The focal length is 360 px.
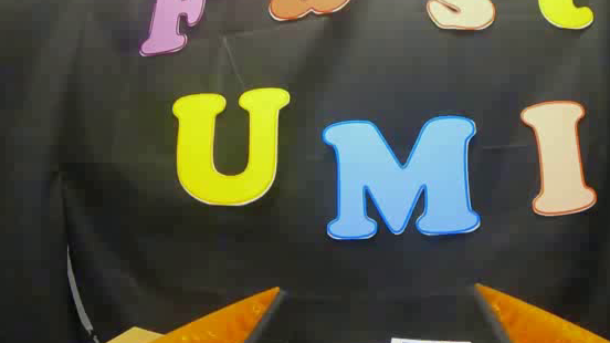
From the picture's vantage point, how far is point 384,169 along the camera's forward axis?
0.797 metres

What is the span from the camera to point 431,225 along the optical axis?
0.756m

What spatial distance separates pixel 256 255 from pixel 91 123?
30.81 inches

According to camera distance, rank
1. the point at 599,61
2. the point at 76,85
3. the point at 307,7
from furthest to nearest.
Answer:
1. the point at 76,85
2. the point at 307,7
3. the point at 599,61

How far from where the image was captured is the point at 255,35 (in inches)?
37.61

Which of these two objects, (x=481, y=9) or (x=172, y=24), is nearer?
(x=481, y=9)

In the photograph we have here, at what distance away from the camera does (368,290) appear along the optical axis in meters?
0.807

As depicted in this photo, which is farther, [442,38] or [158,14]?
[158,14]

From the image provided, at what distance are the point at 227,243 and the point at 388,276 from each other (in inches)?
16.31

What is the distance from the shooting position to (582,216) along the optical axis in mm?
658

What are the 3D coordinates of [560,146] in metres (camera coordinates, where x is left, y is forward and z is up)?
(-0.582, 0.682, 0.059)

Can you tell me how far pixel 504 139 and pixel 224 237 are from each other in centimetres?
74.0

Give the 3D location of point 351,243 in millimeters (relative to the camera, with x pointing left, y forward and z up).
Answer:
(-104, 823, -194)

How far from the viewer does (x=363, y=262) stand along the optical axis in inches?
32.01

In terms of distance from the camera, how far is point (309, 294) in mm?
847

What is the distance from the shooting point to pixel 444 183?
75.4 cm

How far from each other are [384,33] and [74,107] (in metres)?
1.118

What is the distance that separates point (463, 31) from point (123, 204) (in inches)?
43.74

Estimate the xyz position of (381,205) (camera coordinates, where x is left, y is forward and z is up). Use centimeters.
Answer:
(-16.9, 79.2, -8.7)

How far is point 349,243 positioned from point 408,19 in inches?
25.87

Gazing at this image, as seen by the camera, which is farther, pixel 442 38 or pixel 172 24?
pixel 172 24

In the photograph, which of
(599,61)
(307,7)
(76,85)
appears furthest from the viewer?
(76,85)

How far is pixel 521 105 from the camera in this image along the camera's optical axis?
2.375ft
